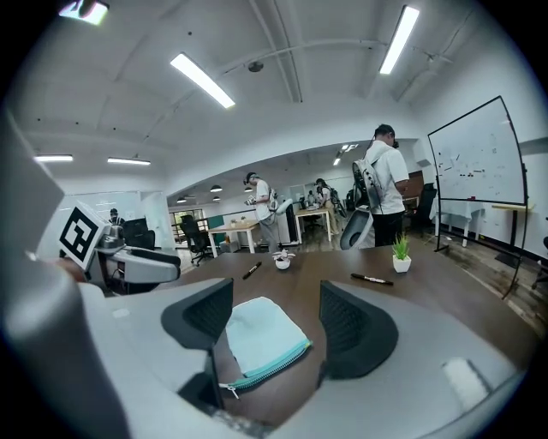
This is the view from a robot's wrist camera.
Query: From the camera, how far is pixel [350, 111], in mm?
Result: 2074 millimetres
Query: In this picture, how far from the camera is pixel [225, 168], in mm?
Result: 3114 millimetres
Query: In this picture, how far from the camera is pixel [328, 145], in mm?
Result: 2371 millimetres
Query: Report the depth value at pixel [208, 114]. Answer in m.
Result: 2.405 metres
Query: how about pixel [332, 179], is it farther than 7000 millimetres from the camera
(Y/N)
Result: N
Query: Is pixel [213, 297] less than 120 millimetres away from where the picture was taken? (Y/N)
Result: Y
